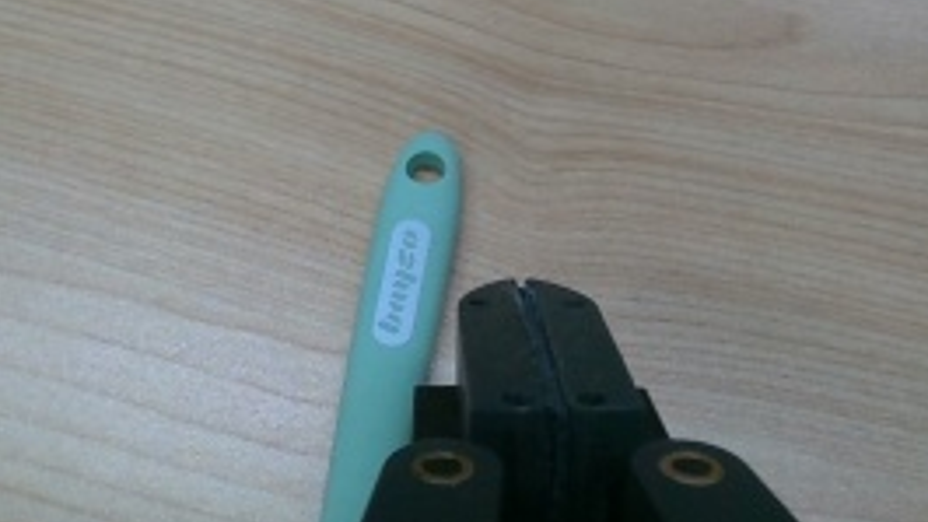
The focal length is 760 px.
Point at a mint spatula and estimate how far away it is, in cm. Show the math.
Position in the image: (404, 310)
Endpoints: (352, 341), (427, 357)
Apparent span = √((427 - 352)² + (357 - 341)²) = 77 px
Physical span ≈ 1.3 cm
Depth = focal length · physical span / apparent span = 760 · 1.3 / 77 = 12.8 cm
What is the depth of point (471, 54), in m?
0.163
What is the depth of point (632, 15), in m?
0.167
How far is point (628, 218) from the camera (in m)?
0.149
